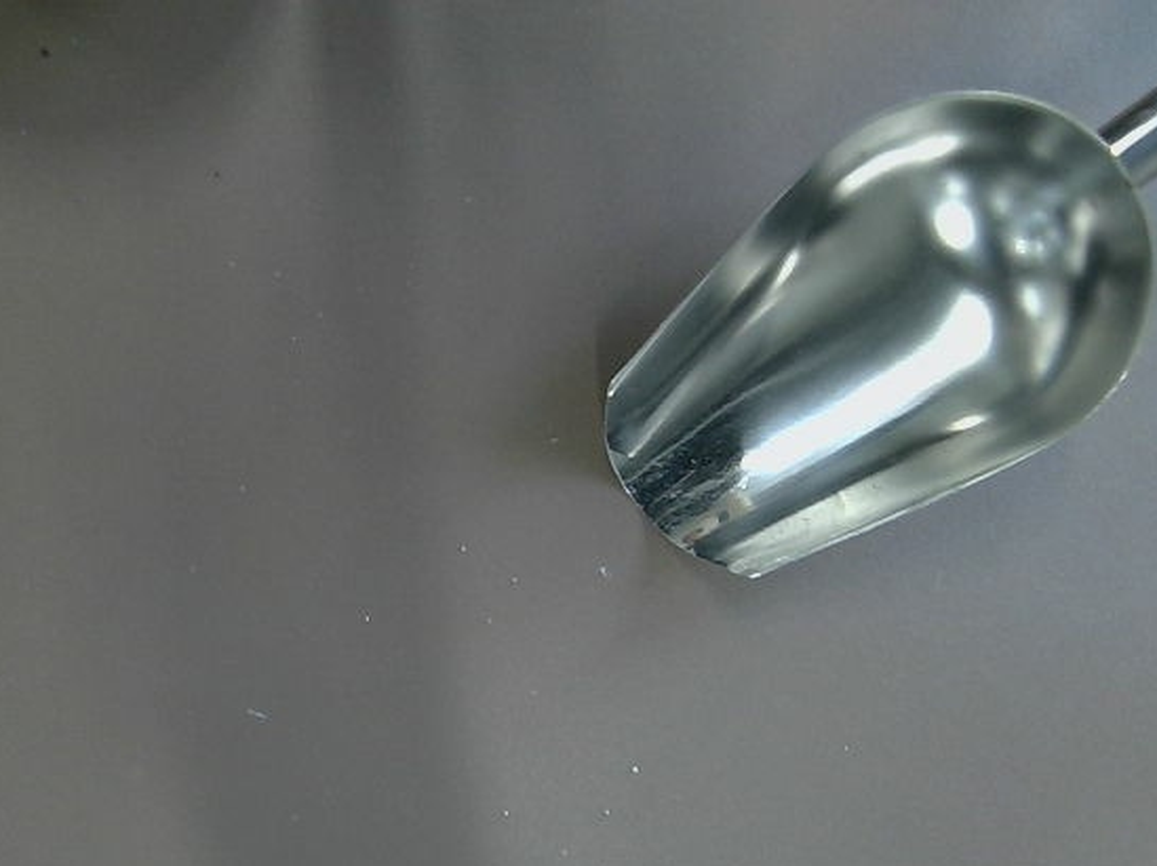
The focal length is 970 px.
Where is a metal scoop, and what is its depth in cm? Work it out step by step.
Pixel: (892, 340)
Opposite edges: (811, 166), (1015, 463)
Size in pixels = √((1015 - 811)² + (463 - 166)²) = 360 px
Physical size ≈ 9.8 cm
Distance from the camera = focal length · physical size / size in pixels = 970 · 9.8 / 360 = 26.4 cm
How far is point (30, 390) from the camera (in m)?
0.306
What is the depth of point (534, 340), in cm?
29.7
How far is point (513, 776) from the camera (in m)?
0.307
